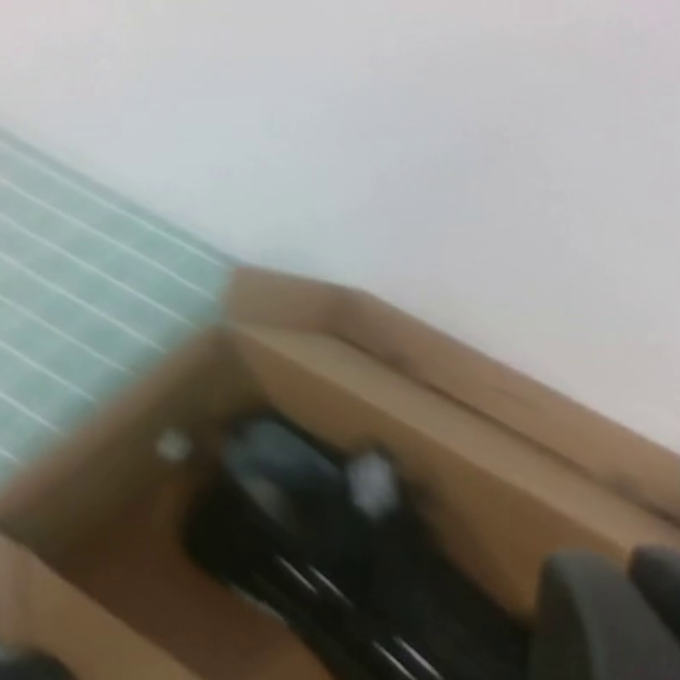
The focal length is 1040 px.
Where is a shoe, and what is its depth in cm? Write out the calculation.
Location: (311, 530)
Edge pixels: (319, 660), (430, 528)
Size in pixels = √((430 − 319)² + (660 − 528)²) = 172 px
Actual size ≈ 10.6 cm
Depth = focal length × actual size / size in pixels = 1040 × 10.6 / 172 = 64.1 cm
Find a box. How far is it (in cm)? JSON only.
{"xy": [527, 475], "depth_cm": 61.8}
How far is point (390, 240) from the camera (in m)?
0.728
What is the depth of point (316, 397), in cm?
67.4
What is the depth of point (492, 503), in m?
0.625
